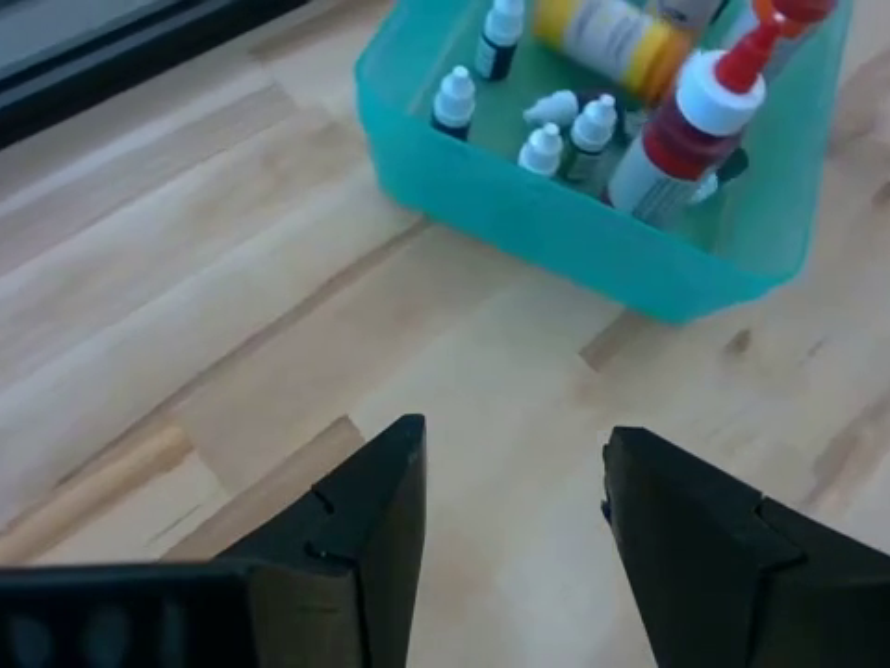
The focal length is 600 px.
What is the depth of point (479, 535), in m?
0.24
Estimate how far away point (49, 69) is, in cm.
26.2
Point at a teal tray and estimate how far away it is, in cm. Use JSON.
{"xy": [696, 268], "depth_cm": 22.7}
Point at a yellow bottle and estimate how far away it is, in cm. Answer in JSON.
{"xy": [601, 30], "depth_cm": 29.9}
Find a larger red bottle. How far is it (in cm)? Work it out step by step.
Pixel: (688, 140)
Edge pixels: (670, 98), (737, 144)
Span in pixels = √((737 − 670)² + (144 − 98)²) = 81 px
True span ≈ 3.0 cm
Distance = focal length × true span ÷ span in pixels = 600 × 3.0 ÷ 81 = 22.2 cm
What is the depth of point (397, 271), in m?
0.27
